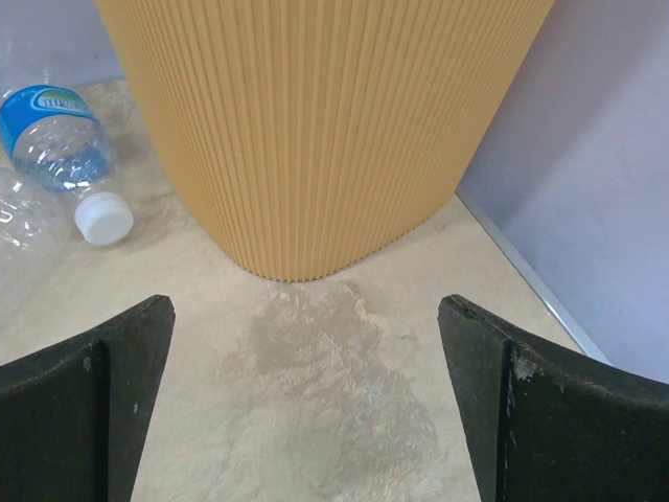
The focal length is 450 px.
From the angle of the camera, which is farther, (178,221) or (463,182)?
(463,182)

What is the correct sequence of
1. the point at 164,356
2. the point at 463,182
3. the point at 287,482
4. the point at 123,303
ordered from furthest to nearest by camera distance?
1. the point at 463,182
2. the point at 123,303
3. the point at 287,482
4. the point at 164,356

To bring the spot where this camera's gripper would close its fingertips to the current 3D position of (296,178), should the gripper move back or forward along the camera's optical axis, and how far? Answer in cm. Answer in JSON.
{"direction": "forward", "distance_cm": 6.5}

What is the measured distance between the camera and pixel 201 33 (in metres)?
0.158

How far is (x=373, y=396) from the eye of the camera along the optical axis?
0.251m

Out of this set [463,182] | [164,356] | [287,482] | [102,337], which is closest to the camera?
[102,337]

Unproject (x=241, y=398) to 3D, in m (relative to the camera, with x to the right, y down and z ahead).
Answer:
(-0.051, 0.081, 0.244)

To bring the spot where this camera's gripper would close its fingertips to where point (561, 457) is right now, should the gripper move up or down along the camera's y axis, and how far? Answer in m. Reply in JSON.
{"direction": "down", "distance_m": 0.019}

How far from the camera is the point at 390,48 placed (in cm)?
16.7

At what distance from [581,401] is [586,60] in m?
0.278

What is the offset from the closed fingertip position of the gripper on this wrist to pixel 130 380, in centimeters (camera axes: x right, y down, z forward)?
(-4.2, 1.5, -3.7)

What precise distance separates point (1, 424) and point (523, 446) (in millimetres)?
95

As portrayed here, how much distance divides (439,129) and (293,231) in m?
0.093

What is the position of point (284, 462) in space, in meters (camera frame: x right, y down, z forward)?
(-0.026, 0.108, 0.226)

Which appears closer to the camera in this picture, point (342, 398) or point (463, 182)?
point (342, 398)

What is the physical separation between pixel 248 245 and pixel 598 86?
0.234m

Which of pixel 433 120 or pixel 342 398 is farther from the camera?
pixel 342 398

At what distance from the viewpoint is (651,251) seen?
28.3cm

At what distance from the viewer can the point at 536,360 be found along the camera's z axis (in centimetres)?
9.2

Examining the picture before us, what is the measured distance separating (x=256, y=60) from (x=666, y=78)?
225 mm

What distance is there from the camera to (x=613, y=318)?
12.39 inches

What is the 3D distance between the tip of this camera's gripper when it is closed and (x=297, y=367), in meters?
0.119

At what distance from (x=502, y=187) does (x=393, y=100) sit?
22.0cm

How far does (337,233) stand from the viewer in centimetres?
26.1

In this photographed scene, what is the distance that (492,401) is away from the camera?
0.362ft

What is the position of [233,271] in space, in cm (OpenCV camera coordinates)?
(-6.7, 1.3, 29.3)

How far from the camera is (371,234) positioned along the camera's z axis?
285 mm
